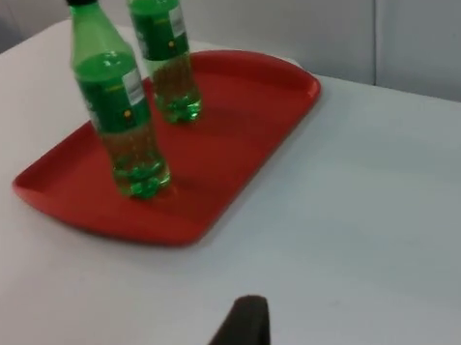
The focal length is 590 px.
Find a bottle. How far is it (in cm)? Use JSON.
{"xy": [103, 63], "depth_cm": 57.0}
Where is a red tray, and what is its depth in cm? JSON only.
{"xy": [258, 95], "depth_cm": 83.1}
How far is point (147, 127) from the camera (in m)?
0.631
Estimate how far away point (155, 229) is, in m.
0.622
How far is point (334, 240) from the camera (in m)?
0.598
